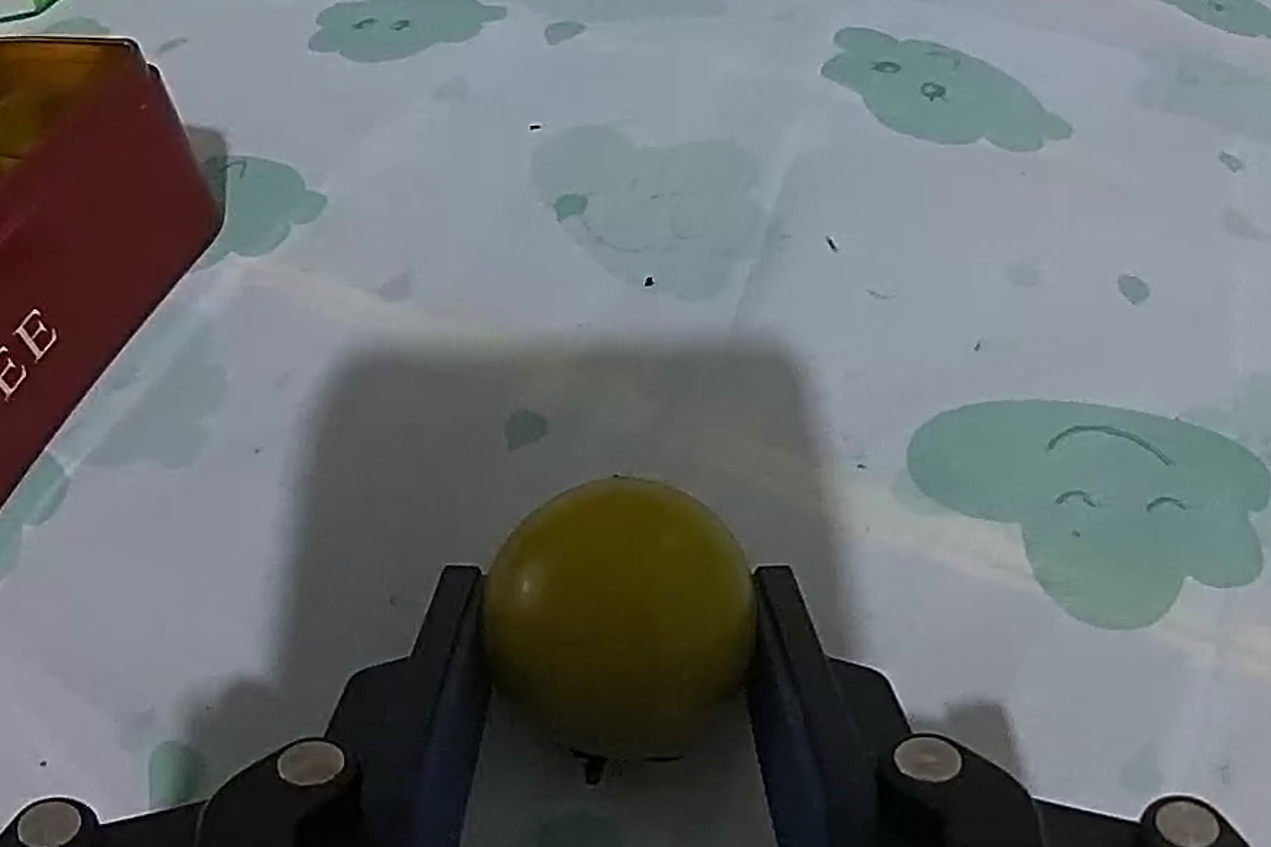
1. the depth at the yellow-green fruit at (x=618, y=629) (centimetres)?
~9.7 centimetres
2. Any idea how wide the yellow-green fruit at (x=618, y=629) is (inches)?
~1.3 inches
